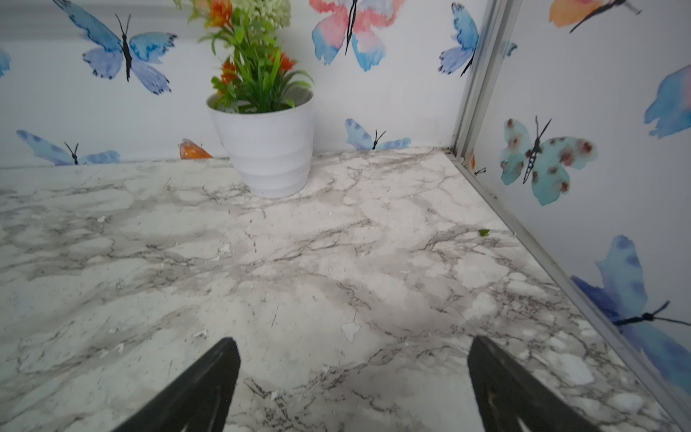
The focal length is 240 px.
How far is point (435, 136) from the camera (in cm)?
48.3
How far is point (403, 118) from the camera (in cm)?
45.6
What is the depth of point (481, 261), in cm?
26.9
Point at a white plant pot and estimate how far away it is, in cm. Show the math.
Position in the image: (269, 150)
Edge pixels: (223, 147), (313, 144)
Size in pixels = √((313 - 223)² + (147 - 144)²) = 90 px
True size ≈ 10.9 cm
Distance = focal length · true size / size in pixels = 240 · 10.9 / 90 = 29.1 cm
